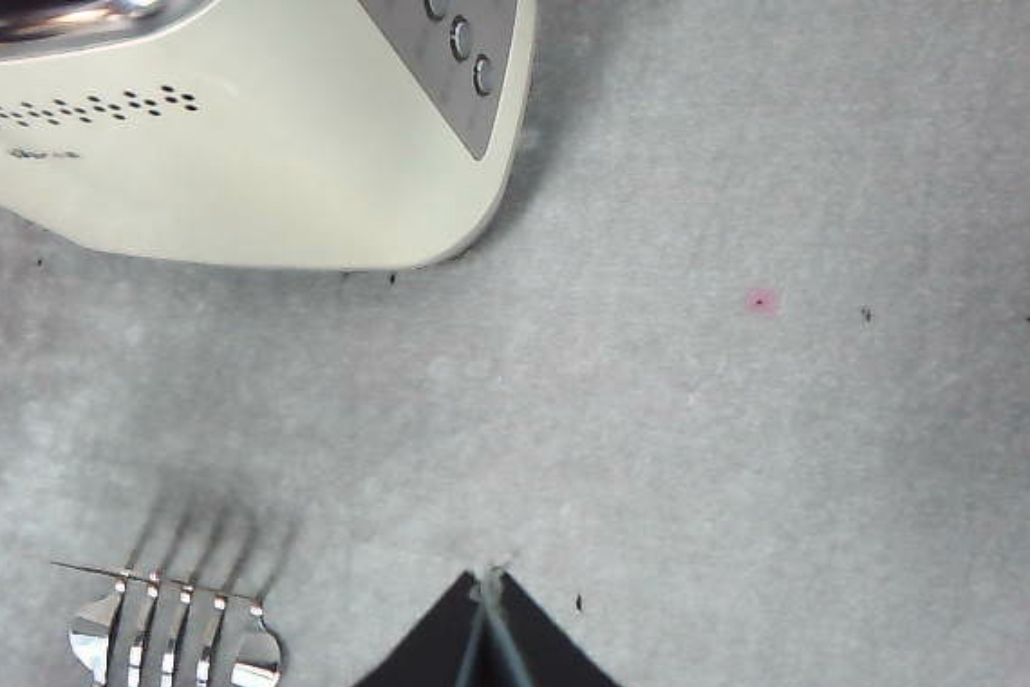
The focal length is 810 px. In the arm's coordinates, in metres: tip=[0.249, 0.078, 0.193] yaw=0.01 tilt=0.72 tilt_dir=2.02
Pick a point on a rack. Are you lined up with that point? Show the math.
Rack: pixel (158, 642)
Spot straight below the gripper: (666, 628)
Offset right in the image ≈ -0.225 m
Offset up in the image ≈ -0.006 m
Image right, in the arm's axes = (cos(yaw), sin(yaw)) = (cos(0.01), sin(0.01)) = (1.000, 0.010)
Image up, in the arm's axes = (-sin(yaw), cos(yaw)) = (-0.010, 1.000)
Move = offset right · image right + offset up · image up = -0.225 · (1.000, 0.010) + (-0.006) · (-0.010, 1.000) = (-0.225, -0.008) m
Goal = tip + move = (0.249, 0.078) + (-0.225, -0.008) = (0.024, 0.070) m
Length of the move = √((-0.225)² + (-0.008)²) = 0.225 m
Lined up (within 0.02 m)? 0.225 ≥ 0.02, so no
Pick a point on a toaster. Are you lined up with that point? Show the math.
Toaster: pixel (266, 163)
Spot straight below the gripper: (666, 628)
Offset right in the image ≈ -0.099 m
Offset up in the image ≈ 0.137 m
Image right, in the arm's axes = (cos(yaw), sin(yaw)) = (cos(0.01), sin(0.01)) = (1.000, 0.010)
Image up, in the arm's axes = (-sin(yaw), cos(yaw)) = (-0.010, 1.000)
Move = offset right · image right + offset up · image up = -0.099 · (1.000, 0.010) + 0.137 · (-0.010, 1.000) = (-0.100, 0.136) m
Goal = tip + move = (0.249, 0.078) + (-0.100, 0.136) = (0.149, 0.214) m
Length of the move = √((-0.100)² + 0.136²) = 0.169 m
Lined up (within 0.02 m)? 0.169 ≥ 0.02, so no
